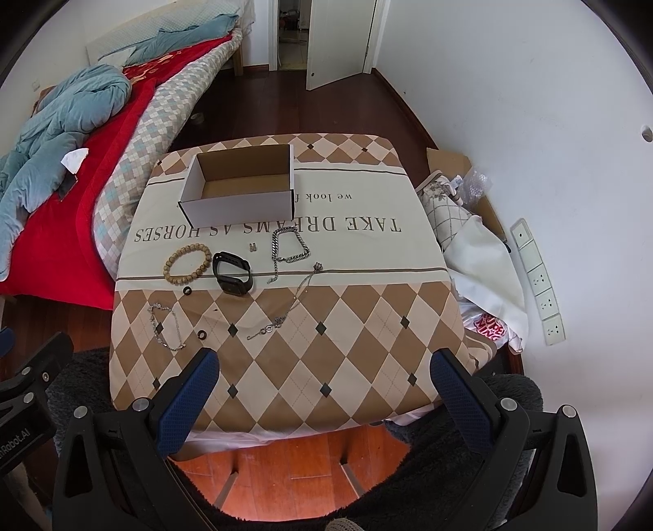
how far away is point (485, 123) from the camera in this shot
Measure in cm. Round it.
76
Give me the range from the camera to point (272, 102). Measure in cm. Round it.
138
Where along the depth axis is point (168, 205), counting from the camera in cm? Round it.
40
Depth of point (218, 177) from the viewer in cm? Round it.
43
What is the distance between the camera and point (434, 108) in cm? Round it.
109
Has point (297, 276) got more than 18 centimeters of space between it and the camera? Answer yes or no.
Yes
